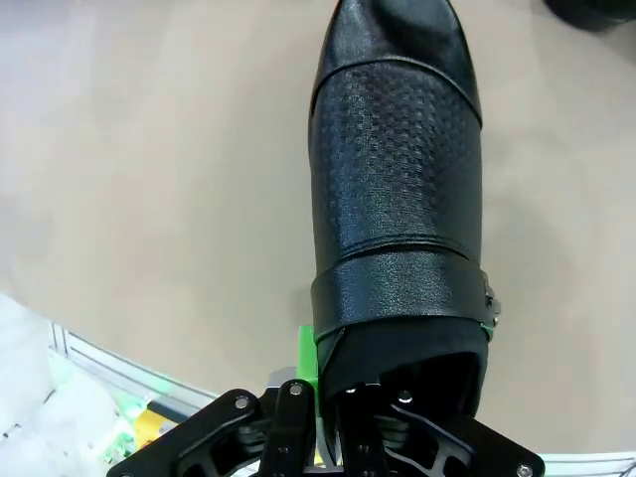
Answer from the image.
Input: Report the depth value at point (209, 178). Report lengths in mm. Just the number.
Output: 223
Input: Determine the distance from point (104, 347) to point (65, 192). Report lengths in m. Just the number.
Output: 0.143
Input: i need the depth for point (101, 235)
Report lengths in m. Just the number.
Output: 0.253
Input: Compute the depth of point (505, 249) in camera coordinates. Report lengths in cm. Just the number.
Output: 19.4
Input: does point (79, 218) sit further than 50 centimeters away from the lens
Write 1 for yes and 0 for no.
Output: 0
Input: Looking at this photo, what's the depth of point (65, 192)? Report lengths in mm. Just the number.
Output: 254
